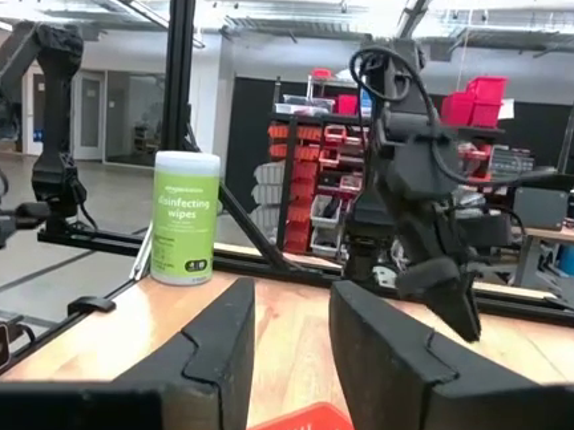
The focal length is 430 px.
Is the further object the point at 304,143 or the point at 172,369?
the point at 304,143

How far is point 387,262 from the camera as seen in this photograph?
0.793 m

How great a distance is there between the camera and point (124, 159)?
5293 millimetres

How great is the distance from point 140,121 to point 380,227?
16.659ft

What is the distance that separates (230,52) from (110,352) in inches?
204.52

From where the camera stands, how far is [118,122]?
17.109 ft

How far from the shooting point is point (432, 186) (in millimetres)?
423

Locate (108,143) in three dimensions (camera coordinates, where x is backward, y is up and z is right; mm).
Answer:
(-5230, 893, -2246)

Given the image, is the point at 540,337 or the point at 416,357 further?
the point at 540,337

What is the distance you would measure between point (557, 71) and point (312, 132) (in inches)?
129.13

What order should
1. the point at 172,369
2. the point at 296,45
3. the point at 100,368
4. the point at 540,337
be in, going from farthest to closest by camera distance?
the point at 296,45, the point at 540,337, the point at 100,368, the point at 172,369

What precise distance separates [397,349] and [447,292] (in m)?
0.408

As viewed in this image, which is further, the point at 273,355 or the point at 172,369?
the point at 273,355

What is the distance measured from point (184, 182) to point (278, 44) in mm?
5021

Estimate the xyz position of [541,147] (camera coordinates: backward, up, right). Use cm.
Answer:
(-392.1, 57.9, 218.2)

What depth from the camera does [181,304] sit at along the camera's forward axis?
2.048ft

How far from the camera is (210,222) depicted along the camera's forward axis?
27.50 inches

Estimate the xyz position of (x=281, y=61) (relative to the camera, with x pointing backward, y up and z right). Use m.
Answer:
(-5.269, 1.863, -0.085)

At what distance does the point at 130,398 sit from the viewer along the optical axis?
1.34 inches

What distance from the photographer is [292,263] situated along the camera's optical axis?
80.7cm

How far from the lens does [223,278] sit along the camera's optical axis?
0.751 meters

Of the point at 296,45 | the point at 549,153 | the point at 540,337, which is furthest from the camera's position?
the point at 296,45
